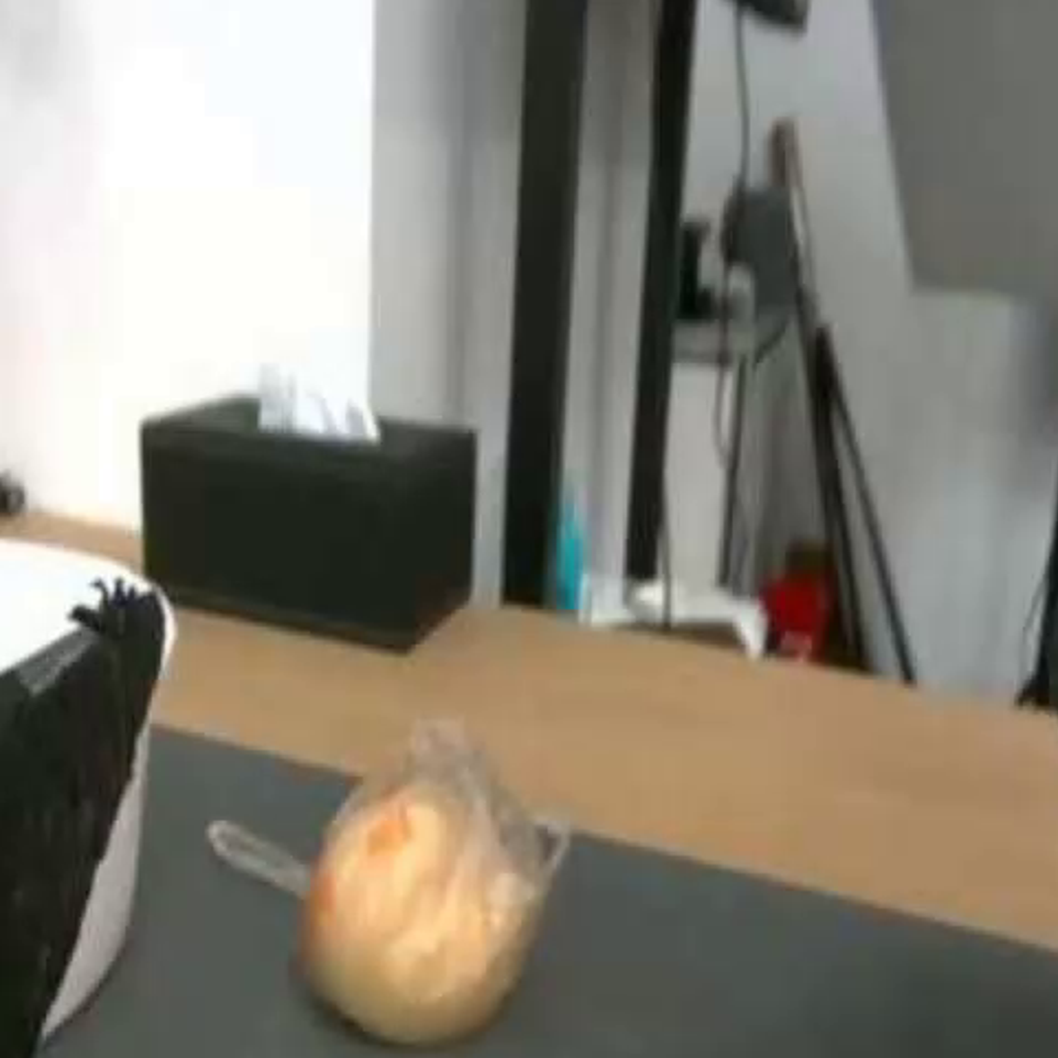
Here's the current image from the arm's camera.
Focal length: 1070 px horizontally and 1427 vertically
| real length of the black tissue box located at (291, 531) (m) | 0.225 |
